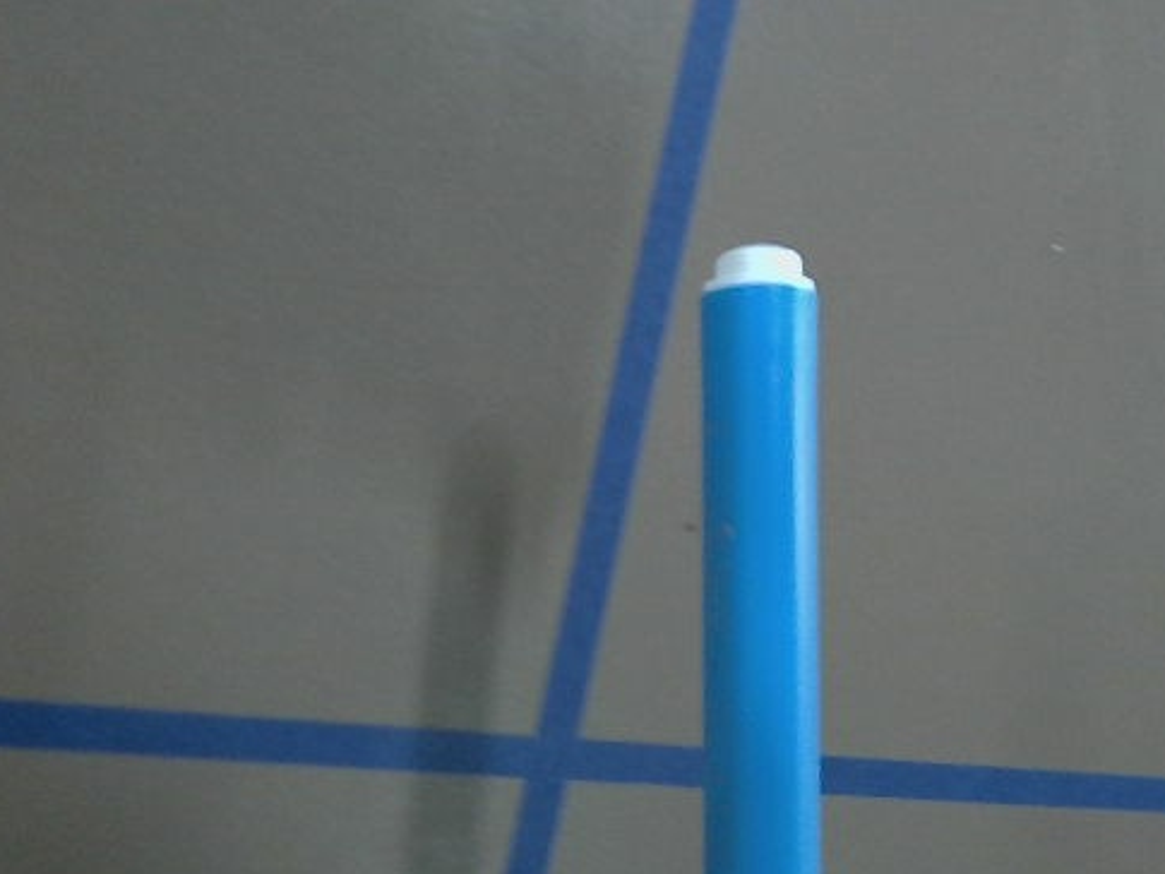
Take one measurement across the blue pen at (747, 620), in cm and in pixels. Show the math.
Physical size: about 1.4 cm
Opposite edges: (704, 621), (815, 620)
Size in pixels = sqrt((815 - 704)^2 + (621 - 620)^2) = 111 px
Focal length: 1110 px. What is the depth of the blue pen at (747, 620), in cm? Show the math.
Depth = focal length * physical size / size in pixels = 1110 * 1.4 / 111 = 14.0 cm
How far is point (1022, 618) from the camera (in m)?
0.288
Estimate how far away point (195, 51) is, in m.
0.218
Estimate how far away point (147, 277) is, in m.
0.220
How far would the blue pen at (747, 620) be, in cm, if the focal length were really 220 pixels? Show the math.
Depth = focal length * physical size / size in pixels = 220 * 1.4 / 111 = 2.8 cm
